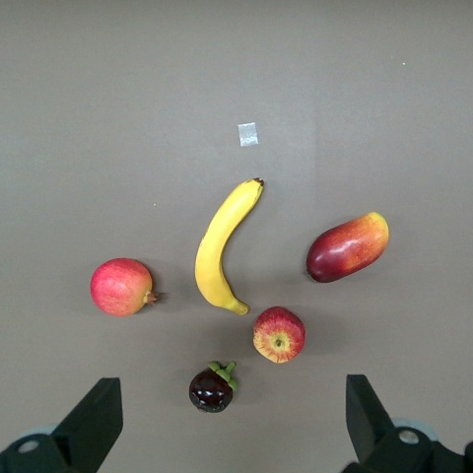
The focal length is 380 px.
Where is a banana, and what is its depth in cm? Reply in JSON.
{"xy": [212, 283], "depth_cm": 51.0}
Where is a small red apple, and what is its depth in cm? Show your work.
Pixel: (278, 329)
Edges: (259, 315), (297, 354)
Apparent span = √((297 − 259)² + (354 − 315)²) = 54 px
Actual span ≈ 7.0 cm
Depth = focal length × actual span / apparent span = 380 × 7.0 / 54 = 49.3 cm
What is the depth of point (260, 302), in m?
0.55
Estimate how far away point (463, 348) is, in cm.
54.9
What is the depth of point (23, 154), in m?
0.53
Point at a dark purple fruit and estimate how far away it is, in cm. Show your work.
Pixel: (212, 386)
Edges: (213, 362), (213, 412)
Apparent span = 412 − 362 = 50 px
Actual span ≈ 6.6 cm
Depth = focal length × actual span / apparent span = 380 × 6.6 / 50 = 50.2 cm
